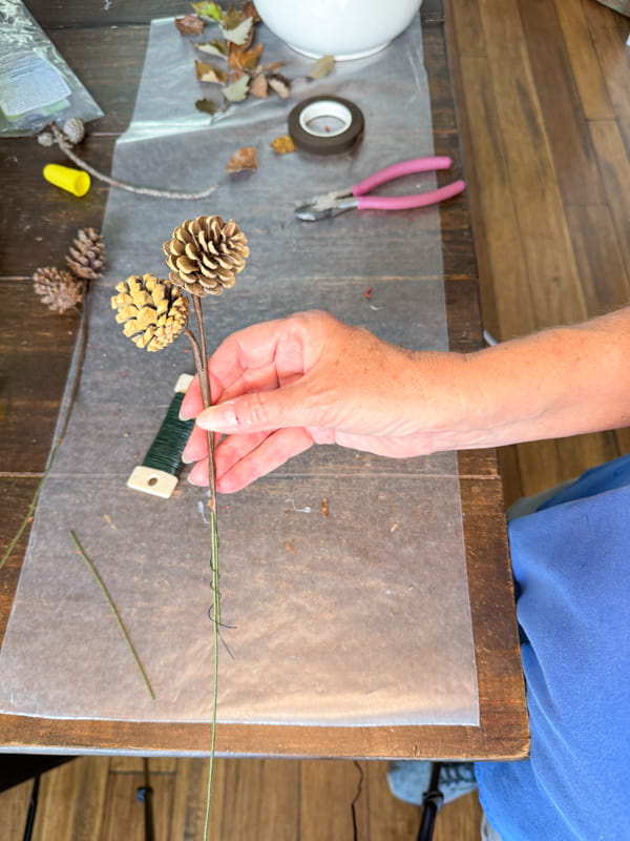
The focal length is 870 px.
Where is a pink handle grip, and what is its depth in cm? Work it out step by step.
Position in the image: (411, 199)
Opposite edges: (357, 206), (465, 188)
Span in the image = sqrt((465 - 357)^2 + (206 - 188)^2) = 109 px
Actual span ≈ 9.8 cm
Distance from the camera = focal length * actual span / span in the image = 870 * 9.8 / 109 = 78.2 cm
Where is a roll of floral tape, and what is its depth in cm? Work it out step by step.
Position in the image: (326, 125)
Opposite edges: (289, 124), (363, 125)
Span in the image = sqrt((363 - 289)^2 + (125 - 124)^2) = 74 px
Actual span ≈ 7.0 cm
Distance from the camera = focal length * actual span / span in the image = 870 * 7.0 / 74 = 82.3 cm
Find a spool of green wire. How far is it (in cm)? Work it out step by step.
Position in the image: (165, 450)
Opposite edges: (150, 493), (190, 375)
Span in the image = sqrt((190 - 150)^2 + (493 - 375)^2) = 125 px
Actual span ≈ 9.8 cm
Distance from the camera = focal length * actual span / span in the image = 870 * 9.8 / 125 = 68.2 cm
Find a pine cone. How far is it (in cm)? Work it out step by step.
Position in the image: (206, 254)
Opposite edges: (169, 275), (243, 233)
Span in the image = sqrt((243 - 169)^2 + (275 - 233)^2) = 85 px
Actual span ≈ 5.5 cm
Distance from the camera = focal length * actual span / span in the image = 870 * 5.5 / 85 = 56.3 cm
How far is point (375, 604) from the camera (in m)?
0.647
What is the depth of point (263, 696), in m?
0.620
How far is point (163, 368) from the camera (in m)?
0.730
